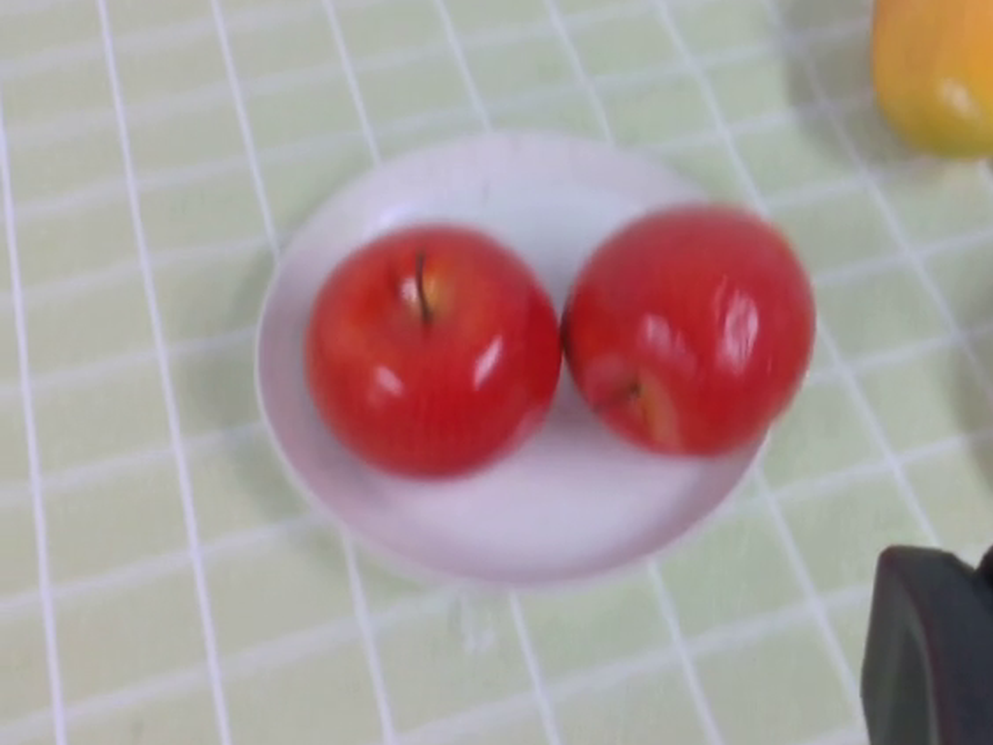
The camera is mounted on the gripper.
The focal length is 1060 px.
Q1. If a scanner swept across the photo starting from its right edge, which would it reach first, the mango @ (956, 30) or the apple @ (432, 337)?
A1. the mango

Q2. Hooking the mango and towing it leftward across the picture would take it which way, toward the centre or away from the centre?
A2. toward the centre

